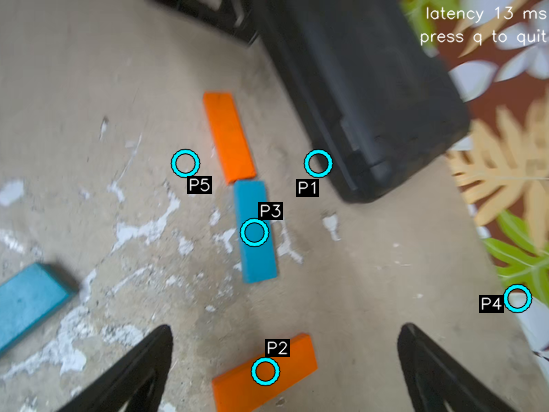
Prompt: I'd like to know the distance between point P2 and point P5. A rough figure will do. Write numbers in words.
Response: seven inches

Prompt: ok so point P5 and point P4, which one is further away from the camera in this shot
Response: point P4

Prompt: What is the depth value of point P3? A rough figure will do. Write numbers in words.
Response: eight inches

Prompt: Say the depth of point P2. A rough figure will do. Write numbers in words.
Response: eight inches

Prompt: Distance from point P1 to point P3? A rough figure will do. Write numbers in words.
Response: five inches

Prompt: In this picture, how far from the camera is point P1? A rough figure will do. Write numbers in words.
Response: eleven inches

